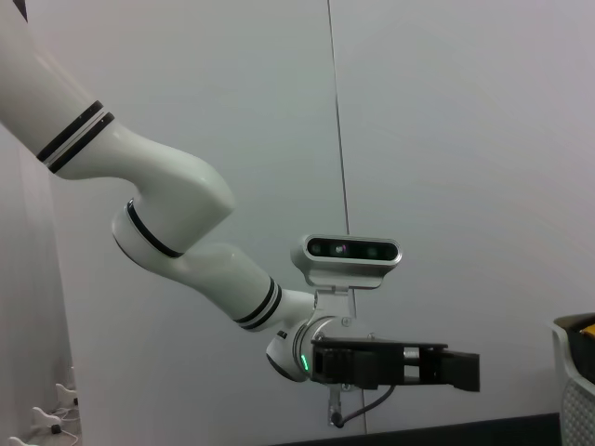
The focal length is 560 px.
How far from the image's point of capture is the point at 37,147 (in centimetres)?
40.8

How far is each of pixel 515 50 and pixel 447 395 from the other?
1.641 ft

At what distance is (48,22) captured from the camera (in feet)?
2.46

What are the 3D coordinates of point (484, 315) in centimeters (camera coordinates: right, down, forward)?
(26.1, 13.1, 81.8)

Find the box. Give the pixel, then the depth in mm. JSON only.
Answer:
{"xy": [575, 373], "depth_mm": 527}

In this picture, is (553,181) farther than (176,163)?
Yes

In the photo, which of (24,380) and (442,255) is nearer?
(442,255)

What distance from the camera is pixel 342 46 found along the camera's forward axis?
77.6cm

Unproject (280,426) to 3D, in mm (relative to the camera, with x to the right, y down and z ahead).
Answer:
(-33, 286, 804)

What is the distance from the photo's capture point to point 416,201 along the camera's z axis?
2.629 ft

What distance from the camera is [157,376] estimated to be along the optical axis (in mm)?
786

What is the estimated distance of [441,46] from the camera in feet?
2.58

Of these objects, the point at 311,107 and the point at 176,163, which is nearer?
the point at 176,163

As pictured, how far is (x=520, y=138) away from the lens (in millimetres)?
806

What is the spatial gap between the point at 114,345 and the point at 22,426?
2.08 m

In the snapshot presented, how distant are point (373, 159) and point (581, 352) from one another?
14.71 inches

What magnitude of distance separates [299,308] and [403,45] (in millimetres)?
427

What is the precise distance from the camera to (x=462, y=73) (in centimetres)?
79.3
